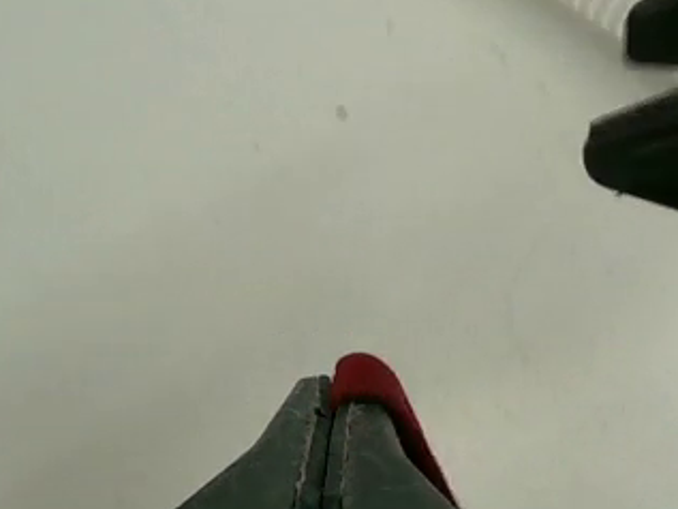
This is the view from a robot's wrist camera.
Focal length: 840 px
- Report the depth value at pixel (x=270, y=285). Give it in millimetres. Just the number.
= 453
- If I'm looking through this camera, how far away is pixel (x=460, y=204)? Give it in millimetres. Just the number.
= 486
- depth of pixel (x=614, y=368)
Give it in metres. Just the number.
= 0.45
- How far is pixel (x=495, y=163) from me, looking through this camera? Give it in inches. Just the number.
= 20
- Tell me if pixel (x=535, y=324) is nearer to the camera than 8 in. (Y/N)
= N
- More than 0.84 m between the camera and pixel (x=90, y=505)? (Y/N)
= N
